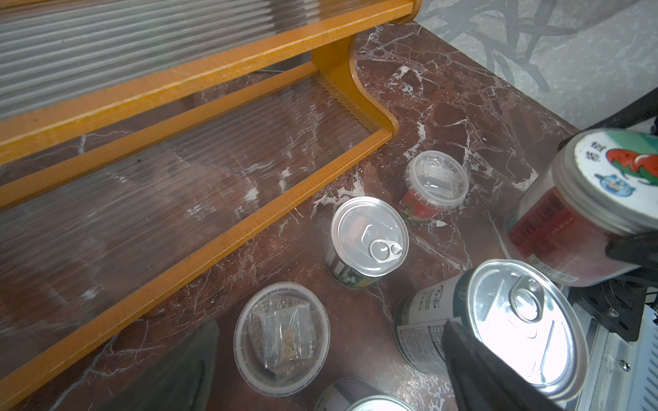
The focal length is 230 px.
<question>The tomato-lidded jar located at 590,203: still ahead of the fingertips after they advance 10 cm in the direction they face? (Y/N)</question>
<answer>N</answer>
<question>Test item: indicate whether the tomato-lidded jar located at 590,203 is located left or right of the gripper. Reply in plain English.</question>
<answer>I'd say right.</answer>
<question>Estimate how far the lid located at 368,228 sits to the left or right of the gripper tips. In centimeters, please. A rough figure will do. Reply in plain English.</question>
<answer>4 cm to the right.</answer>
<question>Figure out if the end effector must move up or down in its own image frame to point at the tomato-lidded jar located at 590,203. Reply in plain English.</question>
<answer>Shift up, then it points at the tomato-lidded jar located at 590,203.</answer>
<question>how far forward must the claw go to be level with the lid located at 368,228
In centimeters, please. A rough figure will do. Reply in plain English.</question>
<answer>Roughly 13 cm ahead of the tips.</answer>
